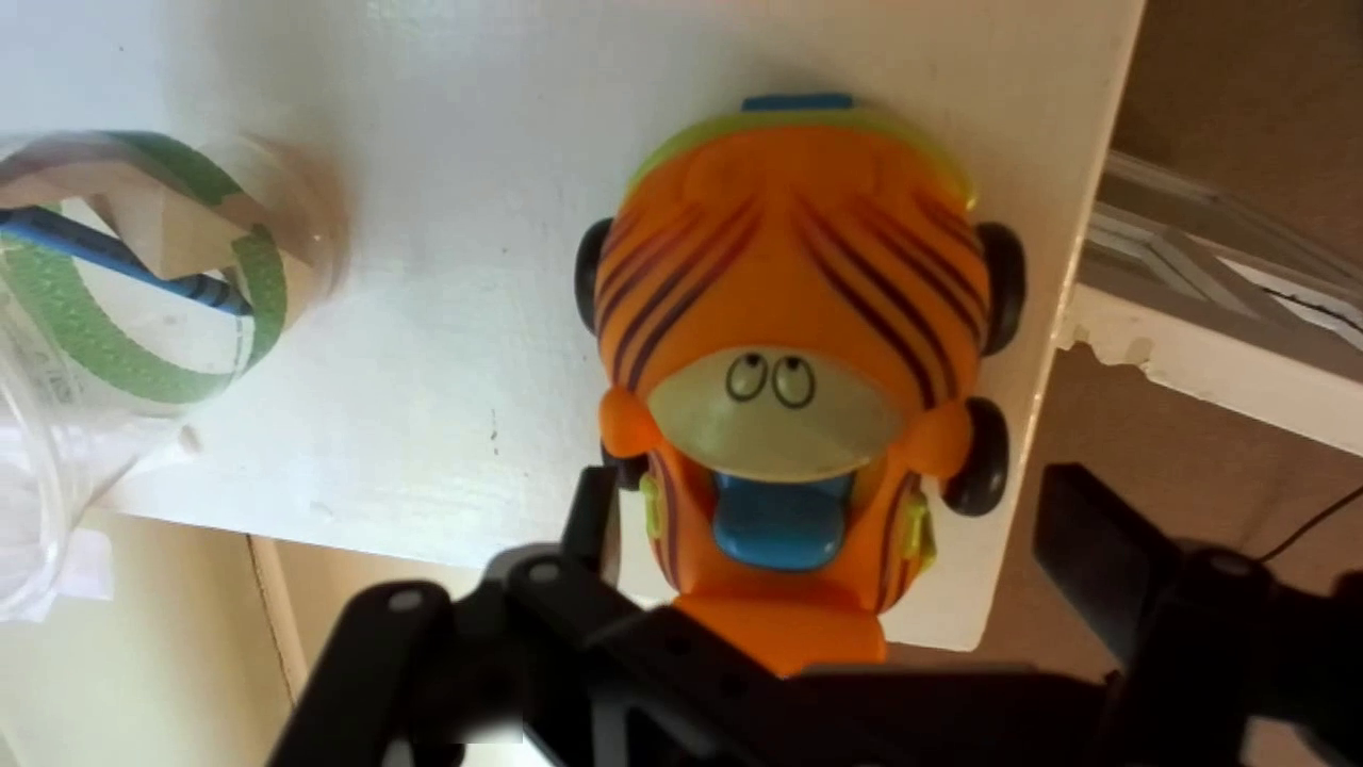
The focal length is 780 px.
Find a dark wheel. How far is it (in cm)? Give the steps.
Position in the image: (972, 491)
Edges: (966, 514), (997, 406)
Span in pixels = √((997 - 966)² + (514 - 406)²) = 112 px
Physical span ≈ 2.7 cm
Distance = focal length · physical span / span in pixels = 780 · 2.7 / 112 = 18.8 cm
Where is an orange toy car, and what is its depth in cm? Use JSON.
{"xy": [802, 296], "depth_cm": 13.6}
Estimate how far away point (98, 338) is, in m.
0.20
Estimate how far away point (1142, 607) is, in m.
0.12
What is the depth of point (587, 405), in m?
0.22
